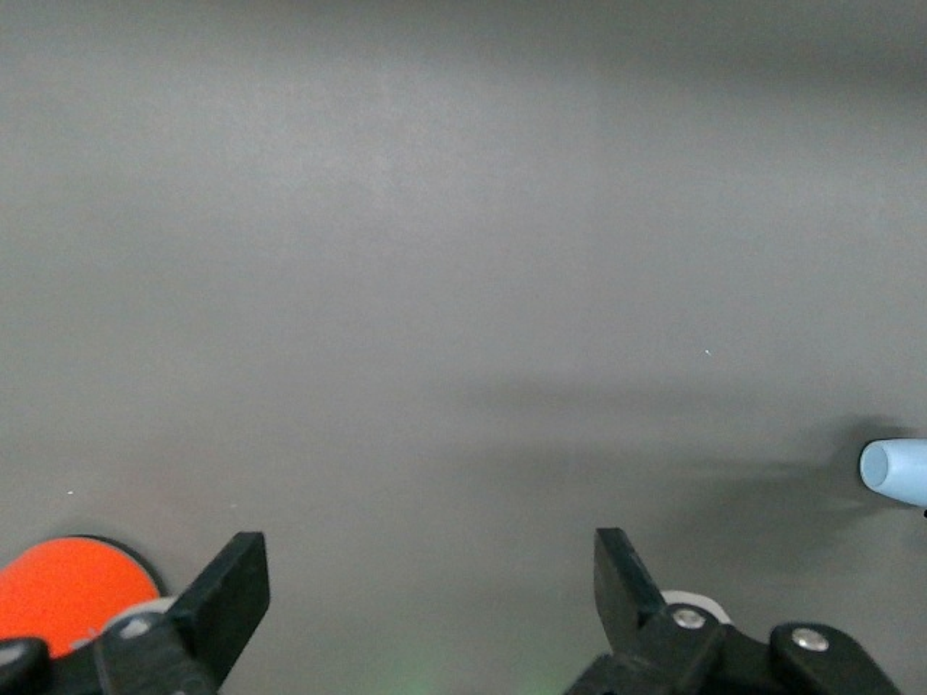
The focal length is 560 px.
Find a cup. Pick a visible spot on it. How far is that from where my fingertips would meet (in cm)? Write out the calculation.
Where the fingertips would meet: pixel (432, 565), depth ≈ 16.4 cm
Cup: pixel (897, 471), depth ≈ 56.0 cm
Forward = object depth - fingertip depth = 56.0 - 16.4 = 39.6 cm
Right of the fingertips ≈ 44.2 cm
Down from the fingertips ≈ 5.6 cm
Total distance = √(forward² + right² + down²) = √(39.6² + 44.2² + 5.6²) = 59.6 cm
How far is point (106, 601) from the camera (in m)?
0.623
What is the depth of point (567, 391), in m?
0.603
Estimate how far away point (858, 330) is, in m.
0.587
